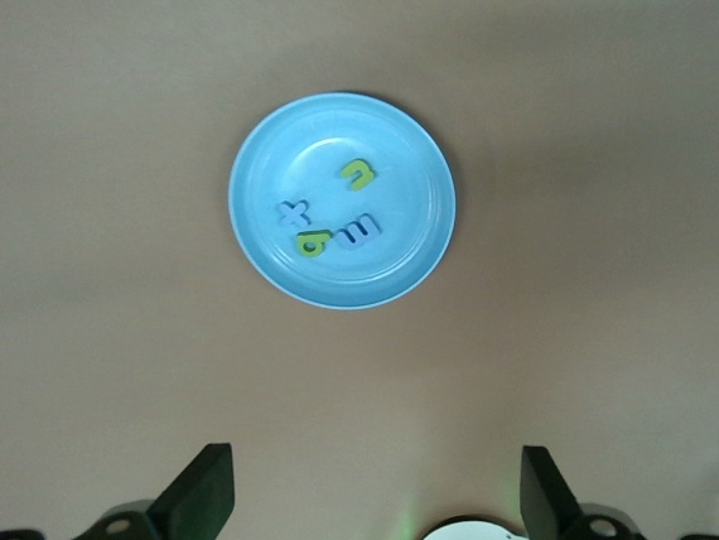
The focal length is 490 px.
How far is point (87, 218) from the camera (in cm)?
45.1
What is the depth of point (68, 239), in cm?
45.9
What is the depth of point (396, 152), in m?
0.433
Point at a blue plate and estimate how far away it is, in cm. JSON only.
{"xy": [343, 205], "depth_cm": 45.3}
